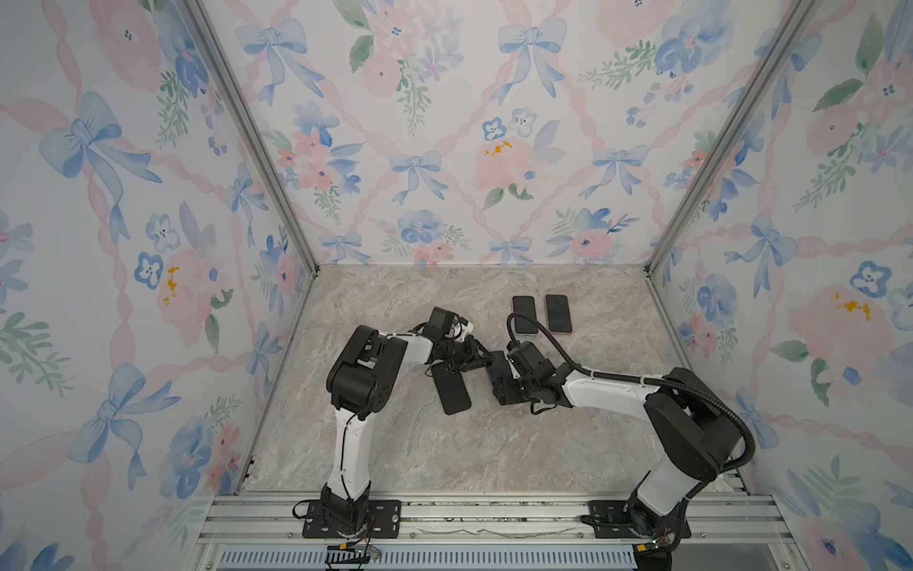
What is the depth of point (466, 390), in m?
0.943
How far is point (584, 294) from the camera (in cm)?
116.4
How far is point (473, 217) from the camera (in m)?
1.120
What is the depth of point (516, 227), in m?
1.155
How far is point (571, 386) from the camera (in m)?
0.641
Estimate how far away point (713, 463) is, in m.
0.455
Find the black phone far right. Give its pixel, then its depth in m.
(558, 320), 1.086 m
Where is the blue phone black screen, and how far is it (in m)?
(524, 307), 1.122 m
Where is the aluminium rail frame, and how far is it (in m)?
(760, 519), 0.775 m
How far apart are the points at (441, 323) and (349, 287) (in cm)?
46.2
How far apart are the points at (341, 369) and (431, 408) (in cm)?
39.3
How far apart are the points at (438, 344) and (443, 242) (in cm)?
50.8
